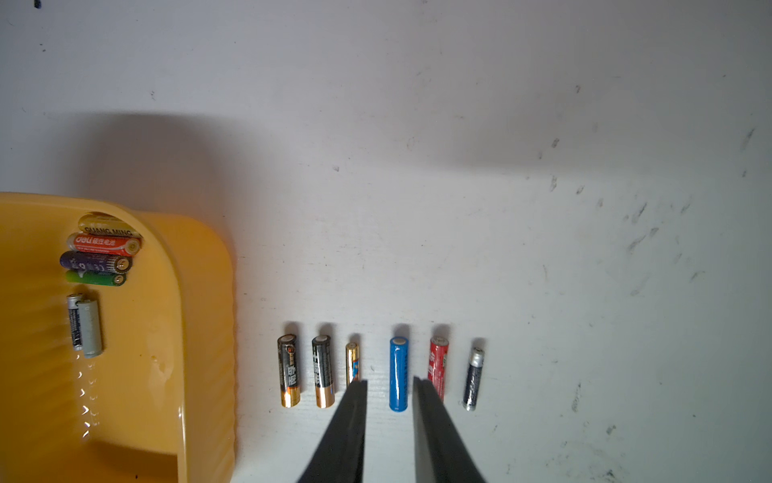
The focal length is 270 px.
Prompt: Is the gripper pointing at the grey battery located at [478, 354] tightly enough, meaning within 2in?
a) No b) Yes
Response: a

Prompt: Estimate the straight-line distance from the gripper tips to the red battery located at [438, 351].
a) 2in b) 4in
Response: b

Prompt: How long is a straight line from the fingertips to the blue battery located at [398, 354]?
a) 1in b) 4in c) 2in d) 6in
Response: b

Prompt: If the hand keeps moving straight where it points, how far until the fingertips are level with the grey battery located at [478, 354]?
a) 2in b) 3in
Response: b

